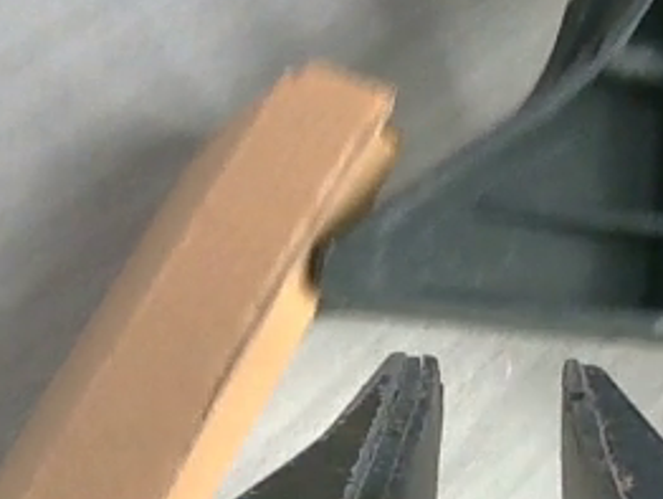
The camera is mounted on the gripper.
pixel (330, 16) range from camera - 32 centimeters
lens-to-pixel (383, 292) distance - 22 centimeters
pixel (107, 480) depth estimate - 20 centimeters
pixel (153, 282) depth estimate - 22 centimeters
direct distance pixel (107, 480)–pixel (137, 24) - 14 centimeters
